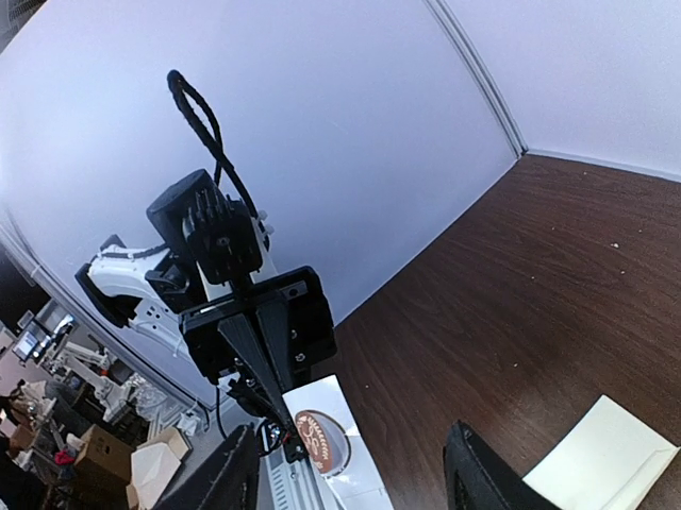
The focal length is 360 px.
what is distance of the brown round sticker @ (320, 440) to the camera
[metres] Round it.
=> The camera is 0.14 metres from the brown round sticker @ (320, 440).
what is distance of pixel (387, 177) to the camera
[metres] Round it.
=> The camera is 0.74 metres from pixel (387, 177).
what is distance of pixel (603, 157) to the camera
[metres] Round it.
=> The camera is 0.57 metres from pixel (603, 157).
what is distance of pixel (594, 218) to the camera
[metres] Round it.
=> The camera is 0.49 metres from pixel (594, 218).
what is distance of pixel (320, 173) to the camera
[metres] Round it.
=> The camera is 0.69 metres from pixel (320, 173).
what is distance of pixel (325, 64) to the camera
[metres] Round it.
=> The camera is 0.63 metres from pixel (325, 64).
